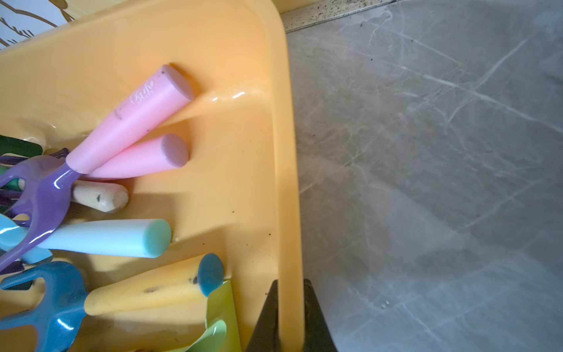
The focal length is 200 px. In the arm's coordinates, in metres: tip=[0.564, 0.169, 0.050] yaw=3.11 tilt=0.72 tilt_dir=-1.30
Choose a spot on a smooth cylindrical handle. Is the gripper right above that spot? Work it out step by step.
Smooth cylindrical handle: at (182, 281)
Spot straight below the gripper: (302, 272)
Gap right in the image ≈ -0.070 m
Gap up in the image ≈ -0.004 m
Image right, in the arm's axes = (cos(yaw), sin(yaw)) = (cos(3.11), sin(3.11)) = (-1.000, 0.032)
Image up, in the arm's axes = (-sin(yaw), cos(yaw)) = (-0.032, -1.000)
Move = gap right × image right + gap up × image up = -0.070 × (-1.000, 0.032) + (-0.004) × (-0.032, -1.000) = (0.070, 0.002) m
Target = tip + move = (0.564, 0.169) + (0.070, 0.002) = (0.634, 0.171) m
Length of the move = √(0.070² + 0.002²) = 0.070 m
Lined up (within 0.02 m)? 0.070 ≥ 0.02, so no
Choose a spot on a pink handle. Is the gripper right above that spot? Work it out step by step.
Pink handle: at (165, 93)
Spot straight below the gripper: (302, 272)
Gap right in the image ≈ -0.075 m
Gap up in the image ≈ 0.102 m
Image right, in the arm's axes = (cos(yaw), sin(yaw)) = (cos(3.11), sin(3.11)) = (-1.000, 0.032)
Image up, in the arm's axes = (-sin(yaw), cos(yaw)) = (-0.032, -1.000)
Move = gap right × image right + gap up × image up = -0.075 × (-1.000, 0.032) + 0.102 × (-0.032, -1.000) = (0.072, -0.104) m
Target = tip + move = (0.564, 0.169) + (0.072, -0.104) = (0.636, 0.065) m
Length of the move = √(0.072² + (-0.104)²) = 0.126 m
Lined up (within 0.02 m)? 0.126 ≥ 0.02, so no
